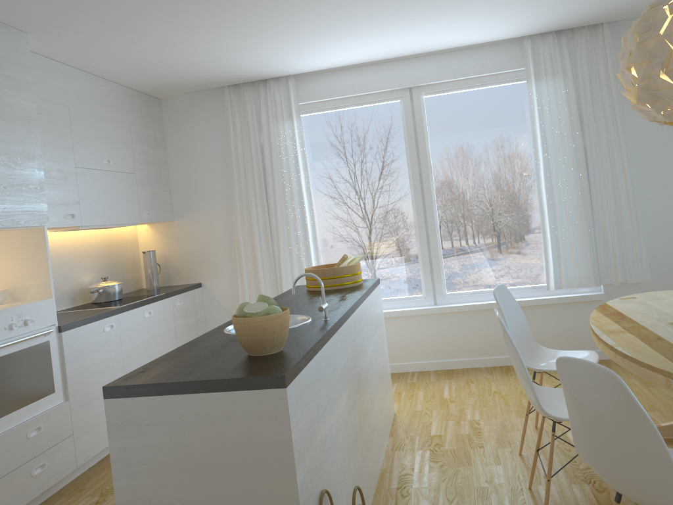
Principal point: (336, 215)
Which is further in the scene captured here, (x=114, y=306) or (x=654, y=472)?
(x=114, y=306)

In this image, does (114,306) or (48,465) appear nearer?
(48,465)

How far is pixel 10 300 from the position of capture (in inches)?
138

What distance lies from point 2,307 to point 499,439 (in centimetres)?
291

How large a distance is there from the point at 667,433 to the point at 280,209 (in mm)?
3298

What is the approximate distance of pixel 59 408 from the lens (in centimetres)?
337

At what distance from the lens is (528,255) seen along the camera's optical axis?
16.3 ft

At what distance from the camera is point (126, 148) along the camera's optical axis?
4785 millimetres

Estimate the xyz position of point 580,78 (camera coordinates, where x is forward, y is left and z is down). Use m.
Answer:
(4.71, -1.98, -1.11)

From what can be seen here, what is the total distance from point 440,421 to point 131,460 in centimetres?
246

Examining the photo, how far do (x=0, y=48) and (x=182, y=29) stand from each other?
1037 mm

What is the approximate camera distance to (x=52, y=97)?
393 cm

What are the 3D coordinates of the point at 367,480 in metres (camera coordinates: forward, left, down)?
(2.77, -0.15, 1.26)

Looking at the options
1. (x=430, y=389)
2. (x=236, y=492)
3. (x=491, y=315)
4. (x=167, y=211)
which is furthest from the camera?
(x=167, y=211)

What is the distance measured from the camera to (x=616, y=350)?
2.41 metres

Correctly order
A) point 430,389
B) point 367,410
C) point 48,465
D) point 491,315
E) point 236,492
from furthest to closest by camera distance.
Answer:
point 491,315 > point 430,389 > point 48,465 > point 367,410 > point 236,492

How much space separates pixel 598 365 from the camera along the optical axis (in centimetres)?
163

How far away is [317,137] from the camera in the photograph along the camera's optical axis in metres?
5.29

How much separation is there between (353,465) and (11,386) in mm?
1872

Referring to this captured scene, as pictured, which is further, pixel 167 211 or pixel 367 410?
pixel 167 211

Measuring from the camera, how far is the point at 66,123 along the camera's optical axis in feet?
13.3

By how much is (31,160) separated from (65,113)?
79 centimetres

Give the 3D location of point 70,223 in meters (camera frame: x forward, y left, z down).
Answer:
(3.97, 1.82, 0.05)
